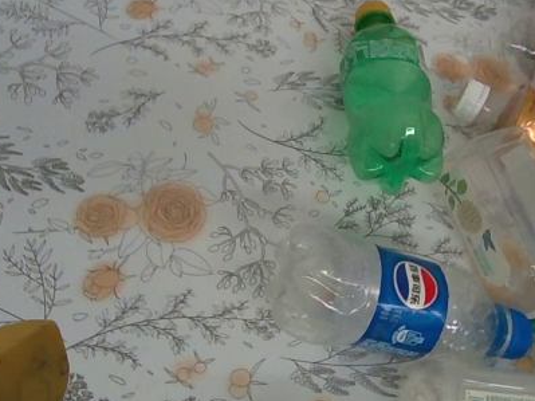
- Is there more horizontal room between the blue label at <408, 322> and the right edge of the photo than between it and the left edge?
= no
- Where should a highlight box go to cover the blue label at <408, 322>, right or left?
= right
